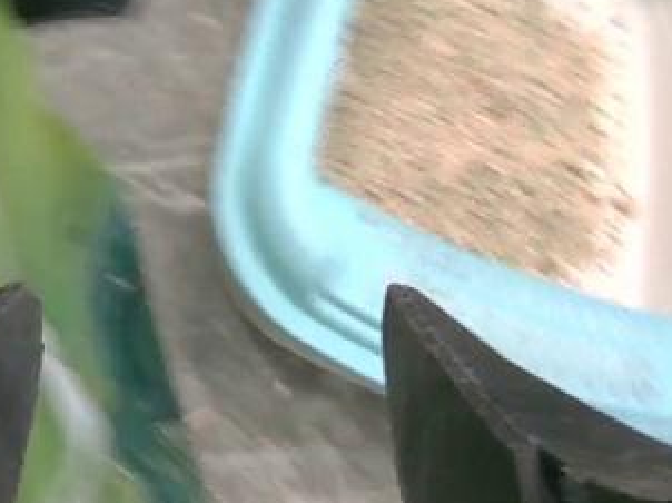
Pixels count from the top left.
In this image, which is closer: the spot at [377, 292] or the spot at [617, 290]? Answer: The closer one is the spot at [377, 292].
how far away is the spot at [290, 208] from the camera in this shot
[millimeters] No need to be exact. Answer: The depth is 411 millimetres.
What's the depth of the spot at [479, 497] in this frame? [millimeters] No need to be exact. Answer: About 94 millimetres.
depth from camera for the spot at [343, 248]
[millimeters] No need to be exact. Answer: The spot at [343, 248] sits about 421 millimetres away.
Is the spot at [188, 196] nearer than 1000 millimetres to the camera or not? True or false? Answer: true
